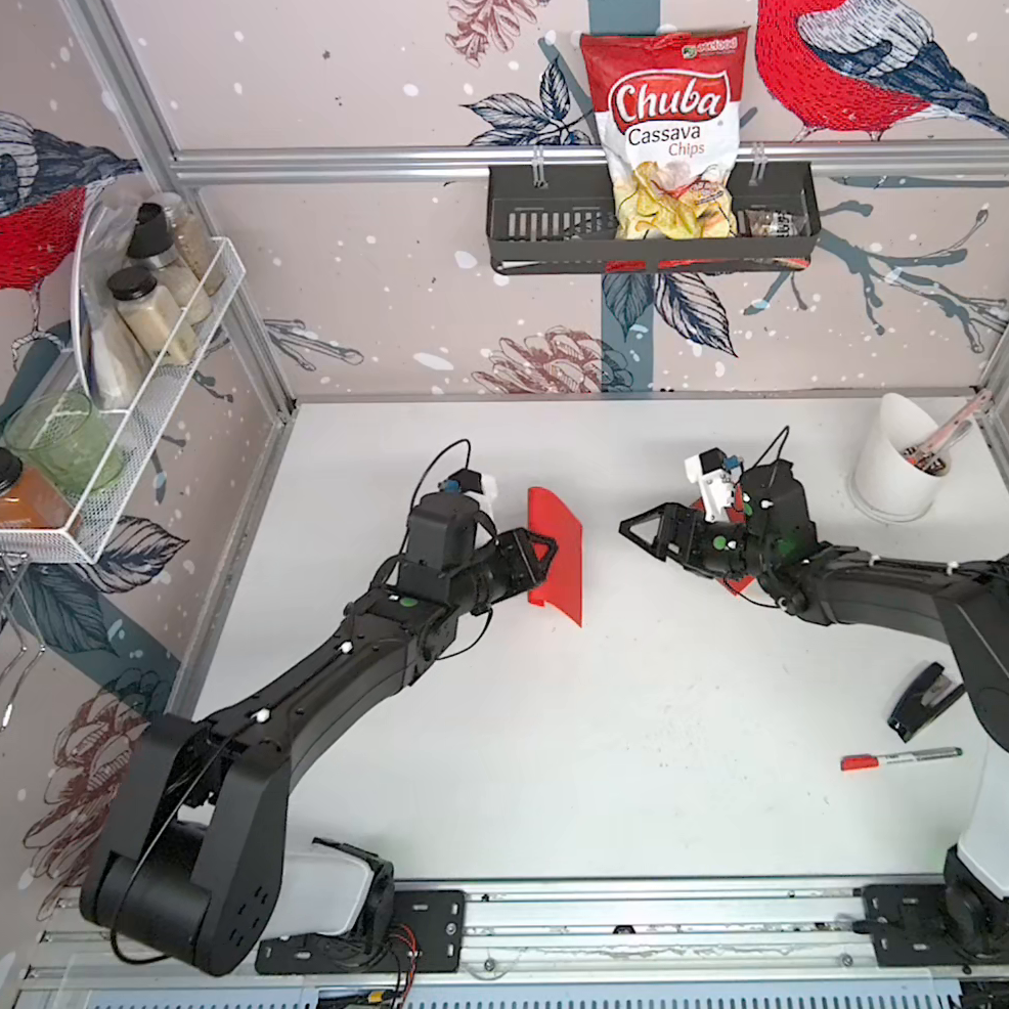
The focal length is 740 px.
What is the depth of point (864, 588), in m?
0.656
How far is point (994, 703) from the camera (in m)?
0.521
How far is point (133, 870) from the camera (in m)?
0.429
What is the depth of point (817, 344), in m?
1.220
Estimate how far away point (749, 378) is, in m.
1.267
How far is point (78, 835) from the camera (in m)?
0.800
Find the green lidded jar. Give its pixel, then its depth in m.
(59, 429), 0.726 m
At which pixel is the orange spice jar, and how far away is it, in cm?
(4, 491), 60.5 cm
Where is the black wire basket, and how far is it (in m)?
(542, 219), 0.956 m
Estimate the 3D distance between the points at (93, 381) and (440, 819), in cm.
57.4
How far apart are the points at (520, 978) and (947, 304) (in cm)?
109.2
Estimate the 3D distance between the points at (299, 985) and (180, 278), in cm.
75.3
